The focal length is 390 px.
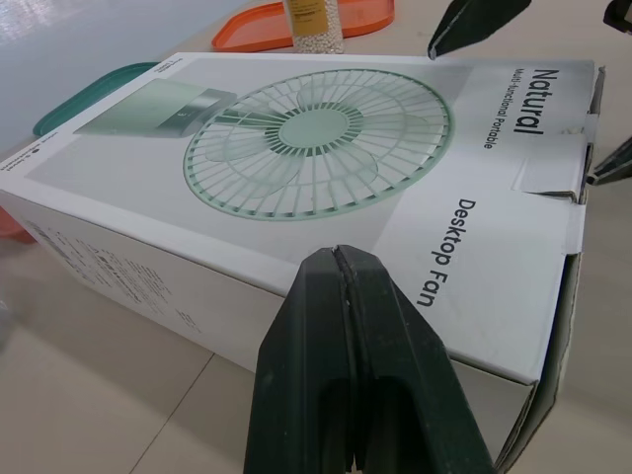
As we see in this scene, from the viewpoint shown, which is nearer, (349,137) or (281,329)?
(281,329)

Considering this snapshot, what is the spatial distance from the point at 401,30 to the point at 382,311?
49.6 cm

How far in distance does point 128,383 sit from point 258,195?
0.126 m

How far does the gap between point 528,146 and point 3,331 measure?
29.4 centimetres

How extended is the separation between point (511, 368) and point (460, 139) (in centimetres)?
8.6

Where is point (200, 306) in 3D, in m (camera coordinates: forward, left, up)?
(0.149, 0.045, -0.027)

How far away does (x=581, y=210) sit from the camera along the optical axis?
10.8 cm

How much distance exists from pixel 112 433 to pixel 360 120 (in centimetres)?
17.8

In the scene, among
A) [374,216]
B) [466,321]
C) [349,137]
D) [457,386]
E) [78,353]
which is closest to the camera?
[457,386]

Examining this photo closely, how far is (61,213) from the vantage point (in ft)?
0.515

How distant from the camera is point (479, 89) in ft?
0.526

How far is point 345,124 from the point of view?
6.34 inches

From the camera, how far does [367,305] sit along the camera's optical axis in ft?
0.235

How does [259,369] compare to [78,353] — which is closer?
[259,369]

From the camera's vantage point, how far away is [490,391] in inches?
3.45

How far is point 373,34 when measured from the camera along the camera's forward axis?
1.583 ft

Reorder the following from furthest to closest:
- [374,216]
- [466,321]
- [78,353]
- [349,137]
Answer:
1. [78,353]
2. [349,137]
3. [374,216]
4. [466,321]

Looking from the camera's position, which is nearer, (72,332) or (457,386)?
(457,386)

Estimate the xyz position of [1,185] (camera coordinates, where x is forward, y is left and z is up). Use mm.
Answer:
(180, 148, 24)

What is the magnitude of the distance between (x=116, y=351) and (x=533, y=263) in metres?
0.204

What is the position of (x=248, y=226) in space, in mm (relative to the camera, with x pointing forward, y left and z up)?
(128, 23, 3)

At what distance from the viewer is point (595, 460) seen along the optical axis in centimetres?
13.3

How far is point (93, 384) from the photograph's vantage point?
19.5 centimetres
